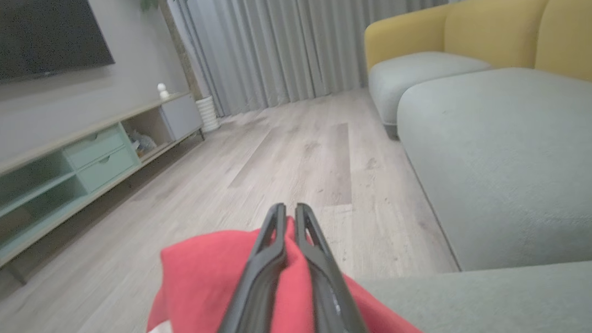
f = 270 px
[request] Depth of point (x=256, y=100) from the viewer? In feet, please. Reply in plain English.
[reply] From the viewpoint of this photo, point (x=256, y=100) is 11.7 feet away.
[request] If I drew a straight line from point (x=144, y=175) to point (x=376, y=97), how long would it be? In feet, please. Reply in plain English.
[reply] The distance of point (x=144, y=175) from point (x=376, y=97) is about 6.2 feet.
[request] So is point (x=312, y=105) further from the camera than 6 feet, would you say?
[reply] yes
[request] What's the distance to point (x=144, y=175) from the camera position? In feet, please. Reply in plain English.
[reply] The camera sees point (x=144, y=175) at a depth of 7.1 feet.
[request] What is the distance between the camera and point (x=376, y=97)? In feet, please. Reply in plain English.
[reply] In camera coordinates, point (x=376, y=97) has a depth of 6.2 feet.
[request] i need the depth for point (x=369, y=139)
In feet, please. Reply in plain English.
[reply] Point (x=369, y=139) sits 5.8 feet from the camera.
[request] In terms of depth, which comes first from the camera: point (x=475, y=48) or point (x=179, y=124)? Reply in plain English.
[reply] Of point (x=475, y=48) and point (x=179, y=124), the camera is closer to point (x=475, y=48).
